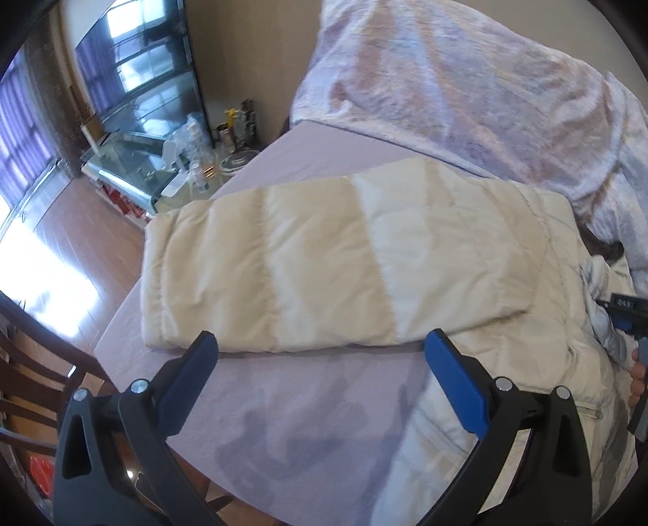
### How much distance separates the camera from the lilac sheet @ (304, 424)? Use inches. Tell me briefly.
It's roughly 6.2 inches from the lens.

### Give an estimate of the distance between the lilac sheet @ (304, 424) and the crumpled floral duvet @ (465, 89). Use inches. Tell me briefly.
They're about 17.6 inches apart.

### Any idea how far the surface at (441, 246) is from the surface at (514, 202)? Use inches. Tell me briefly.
I'd say 7.0 inches.

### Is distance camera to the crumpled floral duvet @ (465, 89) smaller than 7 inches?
no

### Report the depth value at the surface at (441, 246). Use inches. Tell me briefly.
About 7.5 inches.

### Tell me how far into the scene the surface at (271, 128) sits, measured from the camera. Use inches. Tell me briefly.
The depth is 27.8 inches.

